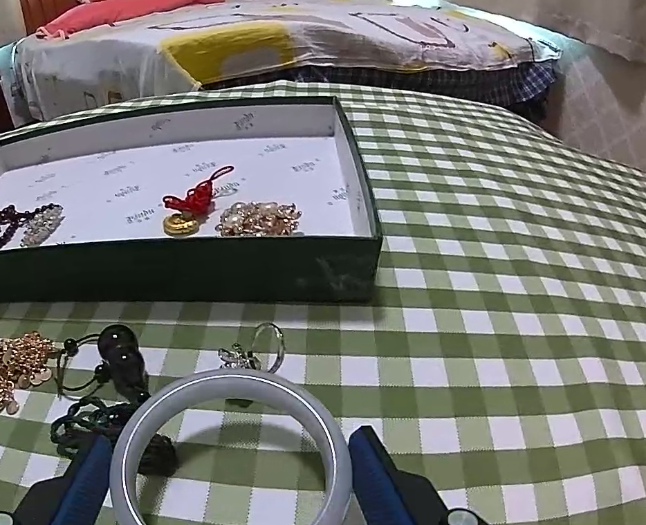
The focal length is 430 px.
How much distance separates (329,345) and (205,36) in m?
0.56

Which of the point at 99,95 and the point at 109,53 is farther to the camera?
the point at 99,95

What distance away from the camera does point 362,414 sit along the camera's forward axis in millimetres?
146

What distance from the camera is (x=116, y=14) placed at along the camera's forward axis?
65.23 inches

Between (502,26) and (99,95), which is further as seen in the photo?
(502,26)

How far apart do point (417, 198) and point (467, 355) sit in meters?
0.13

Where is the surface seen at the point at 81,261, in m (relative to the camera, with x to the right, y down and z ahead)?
(-0.108, -0.003, 0.170)

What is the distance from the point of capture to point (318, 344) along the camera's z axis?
171 mm

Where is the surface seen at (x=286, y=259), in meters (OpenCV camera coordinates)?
(-0.015, -0.001, 0.177)

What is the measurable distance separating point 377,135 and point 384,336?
0.24 metres

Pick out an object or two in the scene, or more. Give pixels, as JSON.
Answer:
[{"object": "pale bangle", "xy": [231, 483]}]

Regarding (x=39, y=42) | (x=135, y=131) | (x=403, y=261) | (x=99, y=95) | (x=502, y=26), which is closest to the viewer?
(x=403, y=261)

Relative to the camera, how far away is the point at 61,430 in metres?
0.13

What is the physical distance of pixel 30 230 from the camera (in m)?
0.23

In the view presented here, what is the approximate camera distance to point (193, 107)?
0.33m

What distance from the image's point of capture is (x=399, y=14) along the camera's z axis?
3.488 feet

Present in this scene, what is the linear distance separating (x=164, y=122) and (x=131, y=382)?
26.4 cm

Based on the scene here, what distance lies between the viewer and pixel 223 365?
6.31 inches
